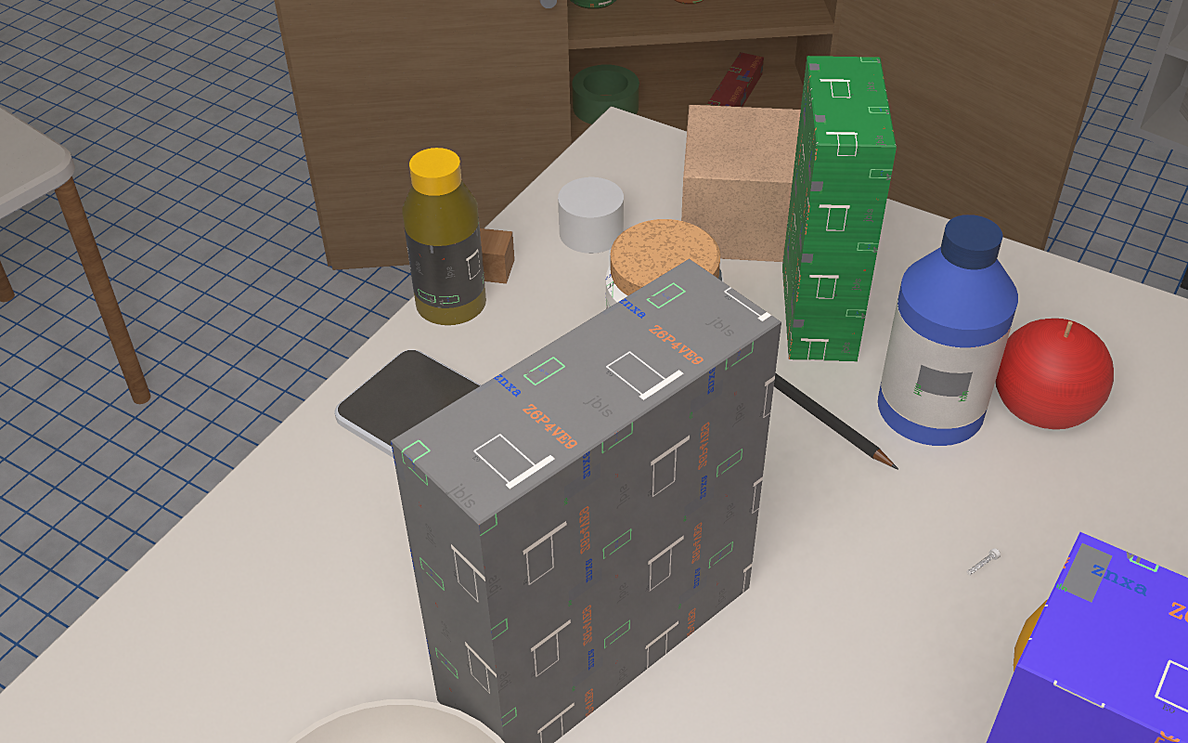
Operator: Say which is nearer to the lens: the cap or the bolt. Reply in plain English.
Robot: The nearer to the camera, of the cap and the bolt, is the bolt.
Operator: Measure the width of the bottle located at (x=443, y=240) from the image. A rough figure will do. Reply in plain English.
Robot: The bottle located at (x=443, y=240) is approximately 2 in in width.
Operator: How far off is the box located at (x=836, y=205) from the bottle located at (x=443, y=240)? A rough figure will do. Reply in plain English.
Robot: The estimated distance from the box located at (x=836, y=205) to the bottle located at (x=443, y=240) is 9 in.
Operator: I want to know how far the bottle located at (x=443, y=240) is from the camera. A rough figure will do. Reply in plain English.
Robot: The bottle located at (x=443, y=240) has a depth from the camera of 32 in.
